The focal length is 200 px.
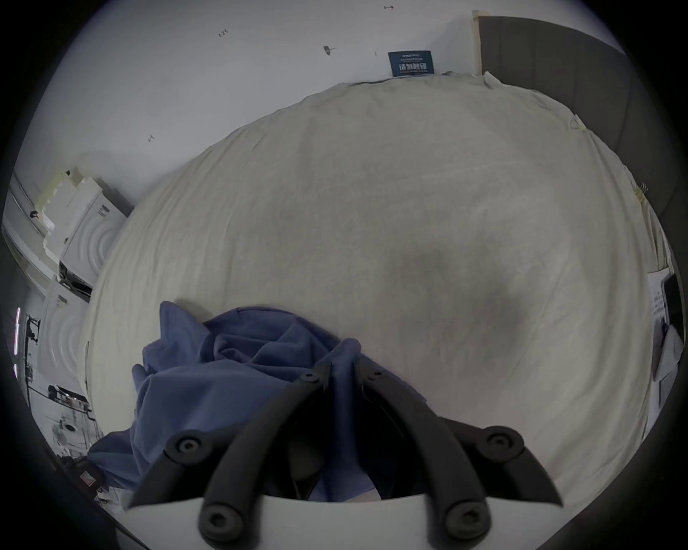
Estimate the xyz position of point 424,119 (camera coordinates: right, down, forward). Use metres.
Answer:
(0.121, -0.237, 0.234)

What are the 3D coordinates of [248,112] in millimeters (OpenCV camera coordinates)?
(-419, -713, 636)

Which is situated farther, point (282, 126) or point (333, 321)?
point (282, 126)

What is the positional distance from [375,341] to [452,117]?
0.34 m

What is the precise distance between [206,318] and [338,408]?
0.555ft

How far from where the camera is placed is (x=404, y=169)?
18.9 centimetres

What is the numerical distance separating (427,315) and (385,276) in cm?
4.1

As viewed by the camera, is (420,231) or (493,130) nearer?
(420,231)

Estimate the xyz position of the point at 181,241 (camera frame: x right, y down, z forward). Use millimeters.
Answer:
(-273, -57, 267)

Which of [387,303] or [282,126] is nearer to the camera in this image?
[387,303]

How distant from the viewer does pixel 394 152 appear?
208 millimetres

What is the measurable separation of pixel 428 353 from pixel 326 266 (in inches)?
3.94

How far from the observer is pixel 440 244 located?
0.14 m

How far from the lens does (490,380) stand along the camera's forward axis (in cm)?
9.4

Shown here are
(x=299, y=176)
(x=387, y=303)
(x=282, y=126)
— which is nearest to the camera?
(x=387, y=303)

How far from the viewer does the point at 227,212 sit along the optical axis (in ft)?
0.83

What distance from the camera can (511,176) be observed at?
0.15 m

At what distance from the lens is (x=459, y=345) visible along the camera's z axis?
11.1 centimetres

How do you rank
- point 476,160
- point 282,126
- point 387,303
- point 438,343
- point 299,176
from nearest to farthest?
1. point 438,343
2. point 387,303
3. point 476,160
4. point 299,176
5. point 282,126

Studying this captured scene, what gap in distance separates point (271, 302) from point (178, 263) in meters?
0.21

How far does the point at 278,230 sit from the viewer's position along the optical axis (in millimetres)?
200

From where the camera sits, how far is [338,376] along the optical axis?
0.309 feet

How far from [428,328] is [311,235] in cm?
12.6
